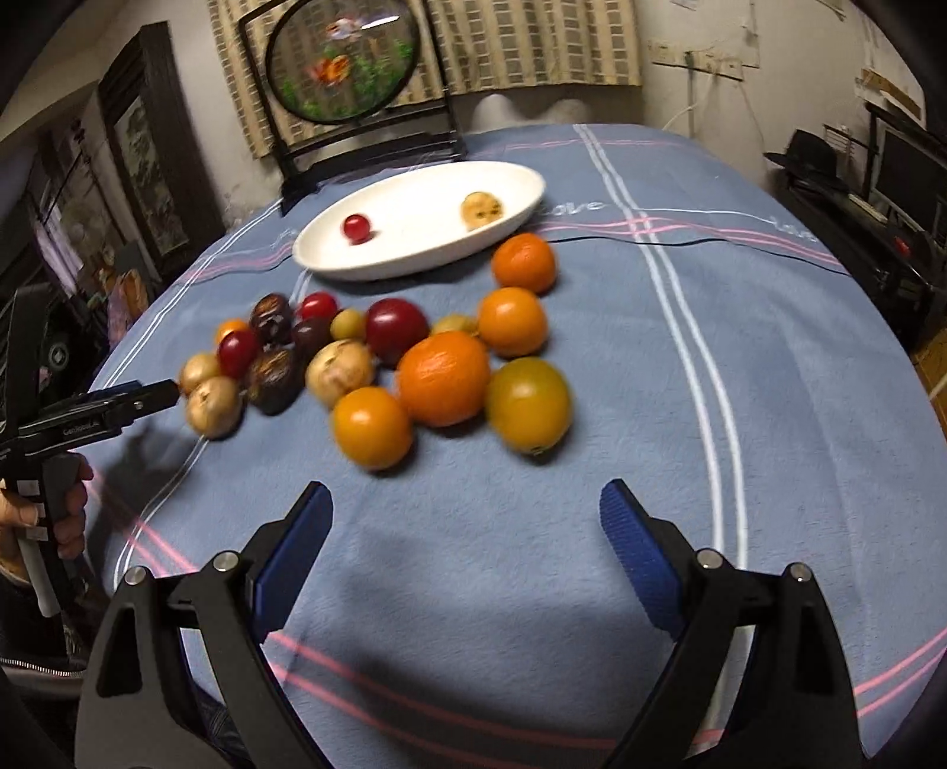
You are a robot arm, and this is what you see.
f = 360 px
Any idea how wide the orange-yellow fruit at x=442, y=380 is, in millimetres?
43
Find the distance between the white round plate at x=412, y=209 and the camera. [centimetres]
38.1
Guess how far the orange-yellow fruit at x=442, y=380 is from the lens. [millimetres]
155
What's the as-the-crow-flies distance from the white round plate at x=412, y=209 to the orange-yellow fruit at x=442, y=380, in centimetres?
30.7
